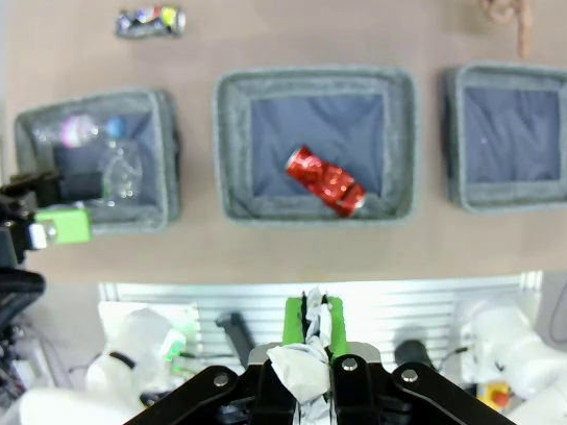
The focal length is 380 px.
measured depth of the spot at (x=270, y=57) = 56.9 cm
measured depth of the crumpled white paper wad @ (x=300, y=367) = 10.9 cm
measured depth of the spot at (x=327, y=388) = 10.4 cm
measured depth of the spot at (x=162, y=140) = 54.5 cm
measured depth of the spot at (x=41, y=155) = 60.5 cm
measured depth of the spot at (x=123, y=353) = 66.1 cm
